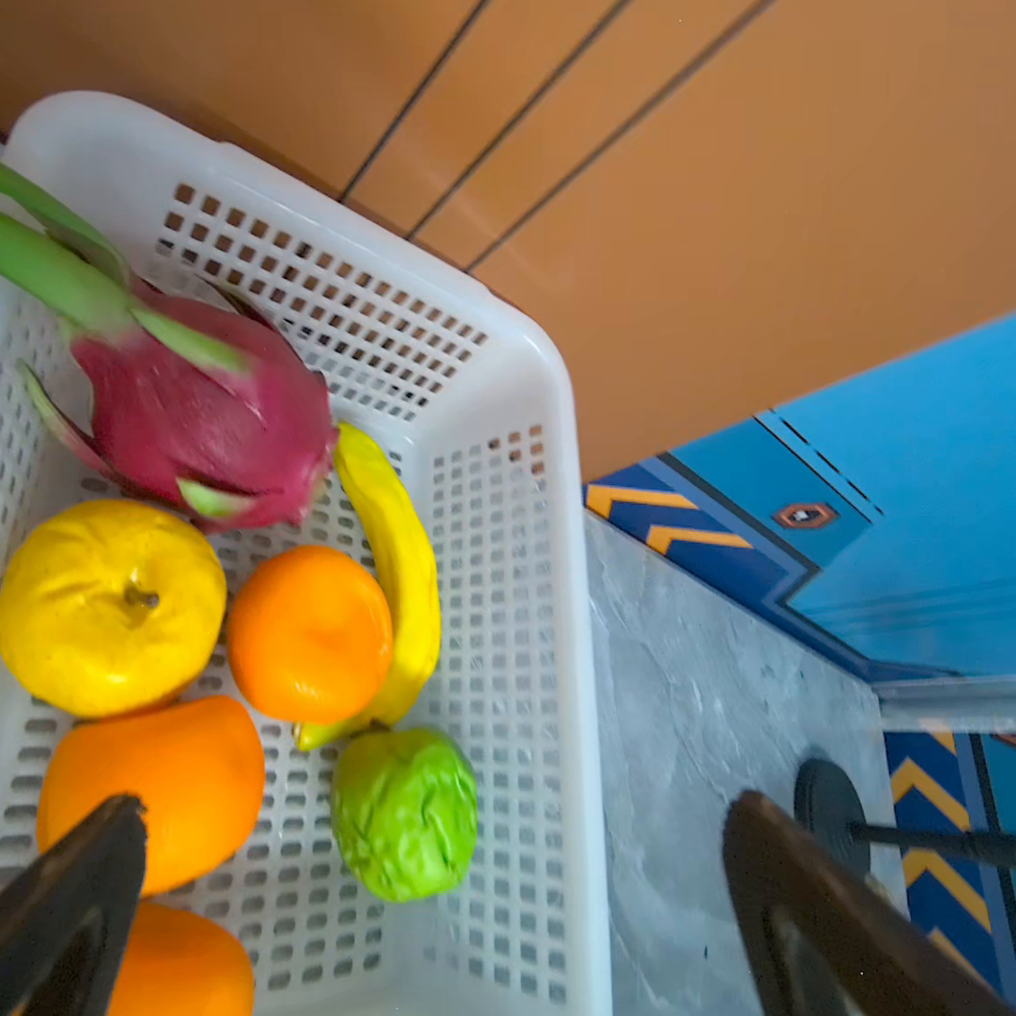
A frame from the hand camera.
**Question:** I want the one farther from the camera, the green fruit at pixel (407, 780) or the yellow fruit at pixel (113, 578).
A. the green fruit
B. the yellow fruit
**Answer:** A

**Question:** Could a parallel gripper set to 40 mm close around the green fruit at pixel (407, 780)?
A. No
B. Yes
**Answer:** A

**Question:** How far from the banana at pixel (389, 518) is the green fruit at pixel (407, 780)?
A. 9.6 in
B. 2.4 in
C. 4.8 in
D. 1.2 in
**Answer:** C

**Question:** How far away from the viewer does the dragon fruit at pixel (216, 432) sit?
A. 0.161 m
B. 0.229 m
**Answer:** B

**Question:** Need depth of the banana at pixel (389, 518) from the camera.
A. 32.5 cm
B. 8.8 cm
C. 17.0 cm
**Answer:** A

